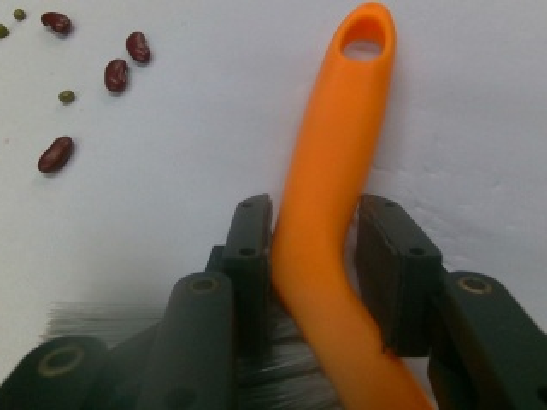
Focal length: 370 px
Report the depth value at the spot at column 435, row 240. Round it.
4 inches

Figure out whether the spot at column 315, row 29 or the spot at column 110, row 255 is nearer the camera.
the spot at column 110, row 255

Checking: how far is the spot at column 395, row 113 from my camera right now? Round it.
5 inches

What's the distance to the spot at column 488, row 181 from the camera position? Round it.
4 inches

